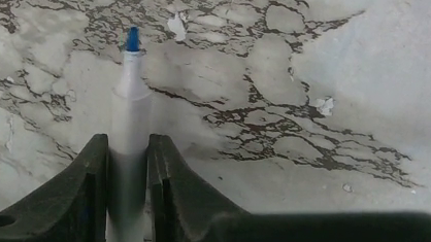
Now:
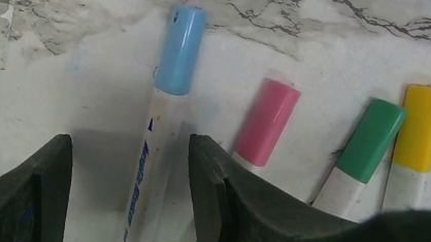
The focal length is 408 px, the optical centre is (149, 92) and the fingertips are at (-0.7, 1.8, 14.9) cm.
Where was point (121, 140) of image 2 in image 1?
out of view
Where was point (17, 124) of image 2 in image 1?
[402, 8]
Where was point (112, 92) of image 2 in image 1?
out of view
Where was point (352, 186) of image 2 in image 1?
out of view
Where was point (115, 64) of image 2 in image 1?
out of view
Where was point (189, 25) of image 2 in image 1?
out of view
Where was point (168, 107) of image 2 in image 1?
out of view
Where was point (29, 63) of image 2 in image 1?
out of view
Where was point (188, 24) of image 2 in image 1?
out of view
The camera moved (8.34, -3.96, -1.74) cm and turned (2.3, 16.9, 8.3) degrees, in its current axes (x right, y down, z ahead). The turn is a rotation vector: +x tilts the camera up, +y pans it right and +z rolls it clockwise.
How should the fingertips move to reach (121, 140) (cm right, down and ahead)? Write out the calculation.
Same point in image 1: out of view, so can't triangulate
Estimated depth ≈ 15.6 cm
Right of the camera = (x − centre x) × depth ÷ focal length = (121 − 149) × 15.6 ÷ 408 = -1.1 cm
Down from the camera = (y − centre y) × depth ÷ focal length = (140 − 92) × 15.6 ÷ 408 = 1.8 cm
Offset = (right, down, depth) − fingertips = (-1.1, 1.8, 15.6) − (-0.7, 1.8, 14.9) = (-0.4, 0.0, 0.7) cm
Between the fingers? yes
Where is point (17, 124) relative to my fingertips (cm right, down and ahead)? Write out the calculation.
Same point in image 1: (402, 8)
Lens distortion: small
With the camera's turn undone = (402, 8) rotated by (-2.3, -16.9, -8.3) degrees = (245, 11)
Parallax in x = 245 − 17 = 228 px
Pixels from centre = 245 − 149 = 96 px
Depth = (focal length × move right − pixels from centre × move ahead) ÷ parallax = (408 × 8.34 − 96 × (-1.74)) ÷ 228 = (3402.72 − (-167.04)) ÷ 228 = 3569.76 ÷ 228 = 15.7 cm
Right of the camera = (x − centre x) × depth ÷ focal length = (17 − 149) × 15.7 ÷ 408 = -5.1 cm
Down from the camera = (y − centre y) × depth ÷ focal length = (124 − 92) × 15.7 ÷ 408 = 1.2 cm
Offset = (right, down, depth) − fingertips = (-5.1, 1.2, 15.7) − (-0.7, 1.8, 14.9) = (-4.4, -0.6, 0.8) cm
Between the fingers? maybe
